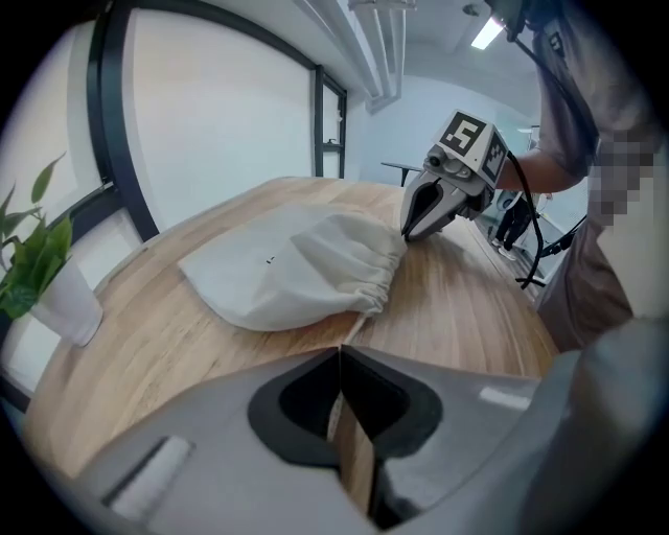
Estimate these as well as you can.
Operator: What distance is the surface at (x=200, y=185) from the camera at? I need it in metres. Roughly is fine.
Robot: ~0.56m
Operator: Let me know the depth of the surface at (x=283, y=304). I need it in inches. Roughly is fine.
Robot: ~5in
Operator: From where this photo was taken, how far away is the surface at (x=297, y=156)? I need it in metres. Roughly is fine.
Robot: ~1.20m
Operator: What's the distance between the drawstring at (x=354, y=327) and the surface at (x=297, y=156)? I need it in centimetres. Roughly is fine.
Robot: ~155cm
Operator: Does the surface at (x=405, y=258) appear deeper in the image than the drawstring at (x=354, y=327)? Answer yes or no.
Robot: yes
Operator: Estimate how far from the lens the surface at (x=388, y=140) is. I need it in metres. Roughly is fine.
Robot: ~1.89m
